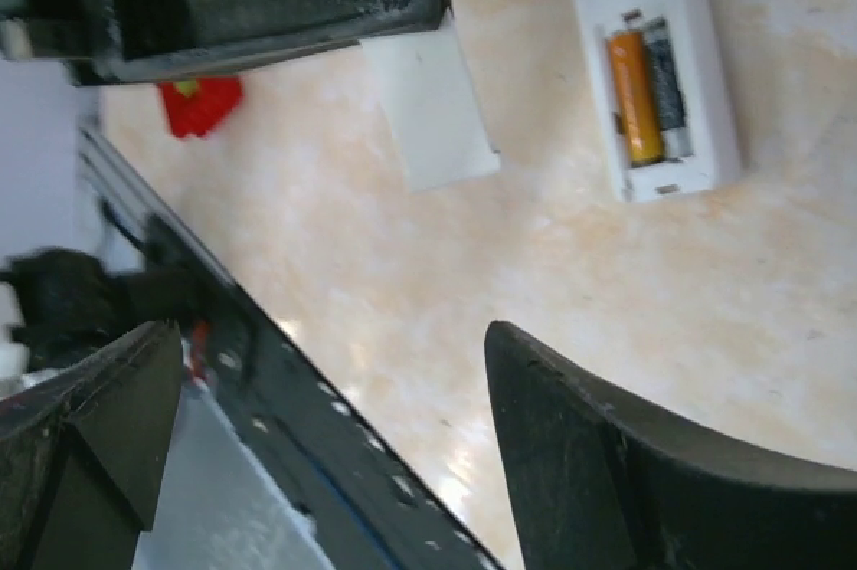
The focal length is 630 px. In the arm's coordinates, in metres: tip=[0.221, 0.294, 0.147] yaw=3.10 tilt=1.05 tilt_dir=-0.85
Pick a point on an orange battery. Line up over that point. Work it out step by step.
Orange battery: pixel (627, 51)
Spot straight below the gripper: (615, 255)
Offset right in the picture ≈ 0.009 m
Offset up in the picture ≈ 0.073 m
Picture right, in the arm's axes = (cos(yaw), sin(yaw)) = (cos(3.10), sin(3.10)) = (-0.999, 0.042)
Picture up, in the arm's axes = (-sin(yaw), cos(yaw)) = (-0.042, -0.999)
Move = offset right × picture right + offset up × picture up = 0.009 × (-0.999, 0.042) + 0.073 × (-0.042, -0.999) = (-0.012, -0.073) m
Target = tip + move = (0.221, 0.294) + (-0.012, -0.073) = (0.209, 0.221) m
Distance to move = √((-0.012)² + (-0.073)²) = 0.074 m
Lined up already (within 0.02 m)? 0.074 ≥ 0.02, so no
